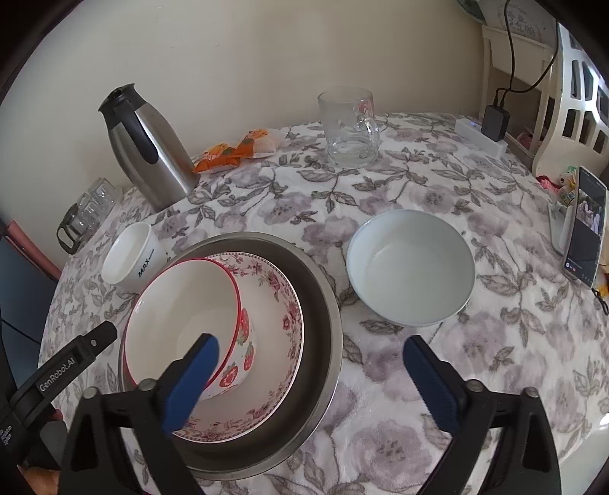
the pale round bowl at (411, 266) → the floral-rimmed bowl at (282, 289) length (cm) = 12.3
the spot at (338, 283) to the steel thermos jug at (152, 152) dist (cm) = 34.0
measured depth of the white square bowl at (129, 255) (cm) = 31.5
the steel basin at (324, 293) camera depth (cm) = 17.5
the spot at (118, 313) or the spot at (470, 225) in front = spot at (470, 225)
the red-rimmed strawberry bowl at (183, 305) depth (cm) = 19.5
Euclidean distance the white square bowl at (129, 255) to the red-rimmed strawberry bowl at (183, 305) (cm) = 23.0
